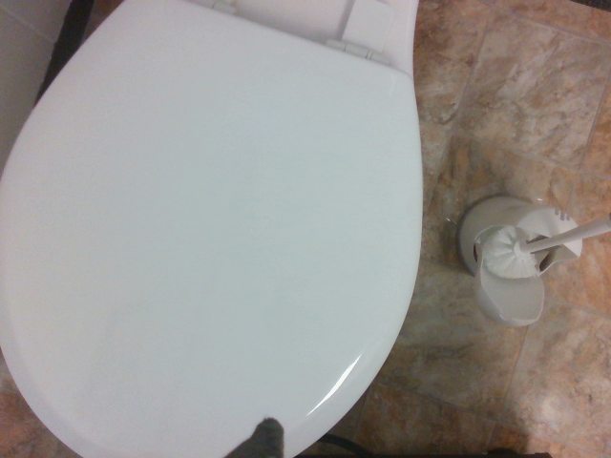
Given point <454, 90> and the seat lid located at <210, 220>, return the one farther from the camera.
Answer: point <454, 90>
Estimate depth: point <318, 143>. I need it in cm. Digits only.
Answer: 44.9
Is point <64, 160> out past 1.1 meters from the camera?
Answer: nope
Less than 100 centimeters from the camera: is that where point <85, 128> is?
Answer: yep
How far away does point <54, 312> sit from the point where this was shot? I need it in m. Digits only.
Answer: 0.444
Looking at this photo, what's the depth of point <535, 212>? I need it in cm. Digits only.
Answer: 67.8
